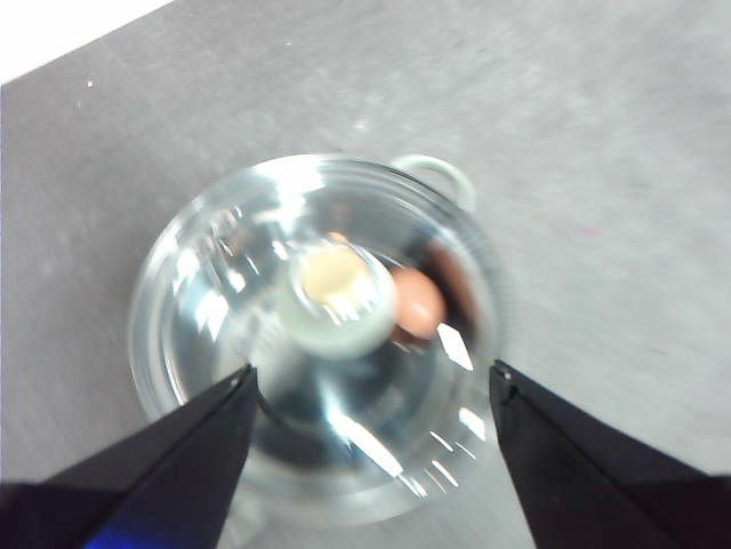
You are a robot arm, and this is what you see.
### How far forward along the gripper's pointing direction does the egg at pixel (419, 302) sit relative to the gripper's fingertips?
10.1 inches.

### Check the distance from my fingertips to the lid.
6.1 inches.

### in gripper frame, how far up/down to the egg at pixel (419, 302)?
Down 3.6 inches.

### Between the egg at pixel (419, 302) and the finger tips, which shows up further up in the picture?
The egg at pixel (419, 302).

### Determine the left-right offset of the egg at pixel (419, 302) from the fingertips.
Right 1.4 inches.

